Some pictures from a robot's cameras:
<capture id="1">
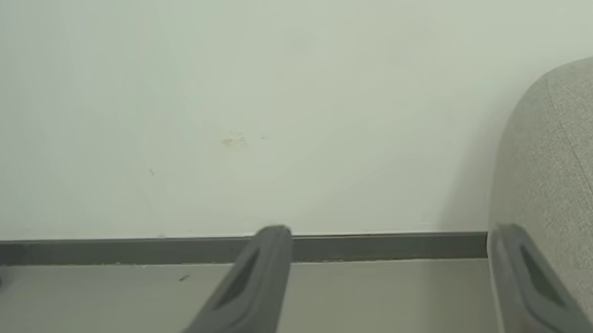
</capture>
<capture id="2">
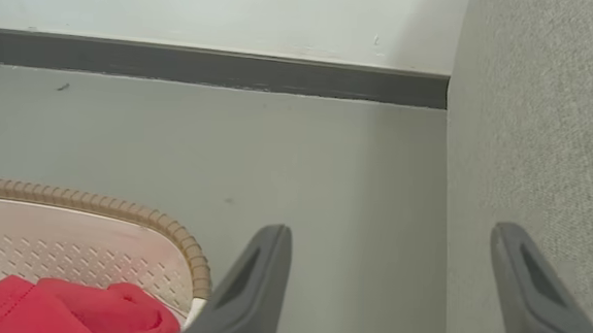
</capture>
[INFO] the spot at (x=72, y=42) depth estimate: 65 centimetres
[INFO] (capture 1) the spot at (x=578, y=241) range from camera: 27 centimetres
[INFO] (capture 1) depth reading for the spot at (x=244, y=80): 62 centimetres
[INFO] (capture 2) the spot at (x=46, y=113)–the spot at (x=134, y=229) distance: 36 centimetres
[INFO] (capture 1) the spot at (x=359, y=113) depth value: 60 centimetres
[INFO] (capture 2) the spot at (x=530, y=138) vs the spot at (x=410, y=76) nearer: the spot at (x=530, y=138)
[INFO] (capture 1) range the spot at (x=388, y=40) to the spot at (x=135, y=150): 36 centimetres
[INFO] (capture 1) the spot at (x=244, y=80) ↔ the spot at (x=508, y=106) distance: 30 centimetres
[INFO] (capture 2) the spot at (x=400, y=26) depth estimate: 52 centimetres
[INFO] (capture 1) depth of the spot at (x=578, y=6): 46 centimetres
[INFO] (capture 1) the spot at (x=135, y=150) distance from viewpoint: 72 centimetres
